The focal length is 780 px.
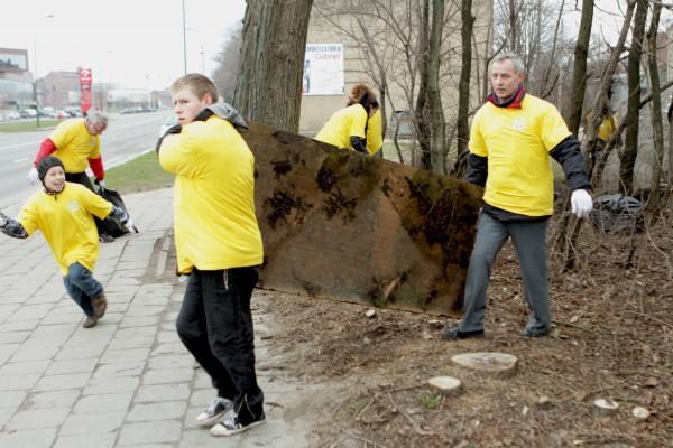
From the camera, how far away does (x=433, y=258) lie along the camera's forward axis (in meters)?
5.23

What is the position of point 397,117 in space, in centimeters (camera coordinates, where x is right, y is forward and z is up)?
(89, 1138, 156)

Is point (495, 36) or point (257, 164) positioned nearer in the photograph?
point (257, 164)

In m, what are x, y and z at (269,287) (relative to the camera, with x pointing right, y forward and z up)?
(-0.43, 5.08, -0.41)

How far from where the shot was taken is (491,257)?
487 cm

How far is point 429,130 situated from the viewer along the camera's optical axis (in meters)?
9.66

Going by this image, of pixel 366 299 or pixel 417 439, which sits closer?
pixel 417 439

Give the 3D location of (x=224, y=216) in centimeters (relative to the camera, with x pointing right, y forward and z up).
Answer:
(-53, 374, 3)

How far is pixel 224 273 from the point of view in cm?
376

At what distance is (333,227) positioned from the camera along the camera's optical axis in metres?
5.14

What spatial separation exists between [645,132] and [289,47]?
5.42m

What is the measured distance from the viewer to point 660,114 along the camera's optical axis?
6.91 metres

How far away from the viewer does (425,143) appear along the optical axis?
379 inches

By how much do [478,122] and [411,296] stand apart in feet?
4.00

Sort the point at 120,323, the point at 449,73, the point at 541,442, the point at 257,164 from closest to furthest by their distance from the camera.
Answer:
the point at 541,442 < the point at 257,164 < the point at 120,323 < the point at 449,73

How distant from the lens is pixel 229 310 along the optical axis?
3809 mm

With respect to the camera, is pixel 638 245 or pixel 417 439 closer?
pixel 417 439

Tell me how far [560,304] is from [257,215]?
8.06ft

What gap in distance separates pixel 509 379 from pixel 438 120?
15.3ft

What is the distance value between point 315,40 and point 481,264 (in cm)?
3370

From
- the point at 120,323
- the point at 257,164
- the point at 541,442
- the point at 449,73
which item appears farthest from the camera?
the point at 449,73

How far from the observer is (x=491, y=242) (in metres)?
4.86

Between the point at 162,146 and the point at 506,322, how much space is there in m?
2.83
